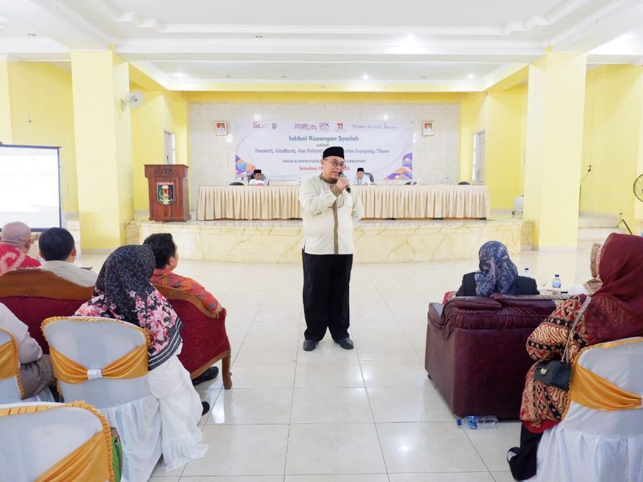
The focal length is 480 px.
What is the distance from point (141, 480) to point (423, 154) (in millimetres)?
11447

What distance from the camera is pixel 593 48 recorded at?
7635 mm

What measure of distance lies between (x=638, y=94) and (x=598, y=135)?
1.20 meters

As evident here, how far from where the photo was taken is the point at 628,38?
7769mm

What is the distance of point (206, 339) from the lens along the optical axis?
8.51ft

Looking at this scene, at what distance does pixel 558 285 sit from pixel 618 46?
20.8 feet

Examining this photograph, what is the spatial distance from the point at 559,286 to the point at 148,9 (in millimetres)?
6094

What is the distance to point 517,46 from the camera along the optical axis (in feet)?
25.4

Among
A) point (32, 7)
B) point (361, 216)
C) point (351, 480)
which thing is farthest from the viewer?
point (32, 7)

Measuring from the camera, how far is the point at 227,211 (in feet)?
27.8

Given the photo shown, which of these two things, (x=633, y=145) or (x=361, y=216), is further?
(x=633, y=145)

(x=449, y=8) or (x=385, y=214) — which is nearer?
(x=449, y=8)

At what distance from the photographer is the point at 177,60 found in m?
8.21

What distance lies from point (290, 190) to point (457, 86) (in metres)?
5.39

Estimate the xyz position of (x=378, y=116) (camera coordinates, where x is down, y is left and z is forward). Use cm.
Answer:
(-319, -147, 1224)

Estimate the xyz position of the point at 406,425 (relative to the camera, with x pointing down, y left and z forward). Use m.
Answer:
(0.93, -0.43, 2.41)

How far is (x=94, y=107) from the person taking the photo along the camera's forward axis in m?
7.57

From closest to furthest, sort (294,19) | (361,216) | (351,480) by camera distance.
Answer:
(351,480)
(361,216)
(294,19)

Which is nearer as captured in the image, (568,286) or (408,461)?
(408,461)

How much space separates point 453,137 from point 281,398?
1091cm

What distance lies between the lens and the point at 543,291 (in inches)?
126

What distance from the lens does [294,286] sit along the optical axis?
5665 millimetres

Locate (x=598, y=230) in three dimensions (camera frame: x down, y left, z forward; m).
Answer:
(-0.21, -5.36, 9.20)
